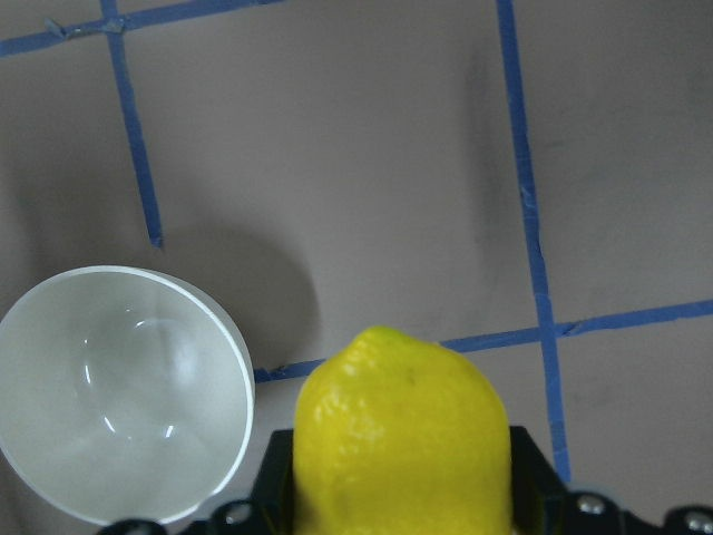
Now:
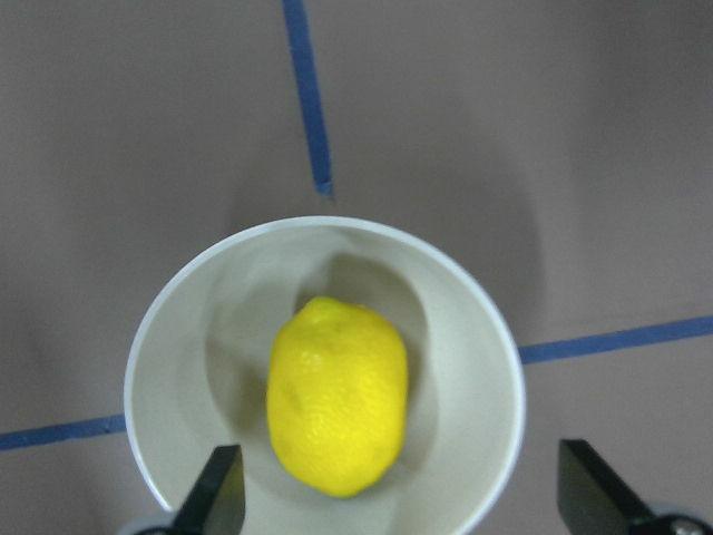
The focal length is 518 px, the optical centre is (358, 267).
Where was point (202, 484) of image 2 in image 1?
on the gripper
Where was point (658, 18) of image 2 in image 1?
[383, 130]
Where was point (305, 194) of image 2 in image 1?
[144, 245]
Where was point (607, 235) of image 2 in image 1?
[359, 279]
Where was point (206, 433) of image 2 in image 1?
[58, 415]
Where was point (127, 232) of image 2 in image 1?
[18, 269]
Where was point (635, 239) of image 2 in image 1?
[379, 282]
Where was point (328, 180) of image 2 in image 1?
[159, 235]
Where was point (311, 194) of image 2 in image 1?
[148, 245]
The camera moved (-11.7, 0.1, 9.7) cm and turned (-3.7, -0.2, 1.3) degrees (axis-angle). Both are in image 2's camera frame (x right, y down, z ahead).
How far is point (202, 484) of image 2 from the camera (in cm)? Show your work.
Same point in image 1: it moves with the camera, so can't triangulate
Estimated depth ≈ 12.3 cm
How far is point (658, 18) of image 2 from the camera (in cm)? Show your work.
Same point in image 1: (383, 130)
Lens distortion: small
Without the rotation = (383, 130) rotated by (3.7, 0.2, -1.3) degrees = (382, 93)
Shift in x = 382 - 658 = -276 px
Pixels from centre = 382 - 358 = 24 px
Depth = (focal length × move right - pixels from centre × move ahead) / shift = (518 × (-11.7) - 24 × 9.7) / (-276) = (-6060.6 - 232.8) / (-276) = -6293.4 / (-276) = 22.8 cm
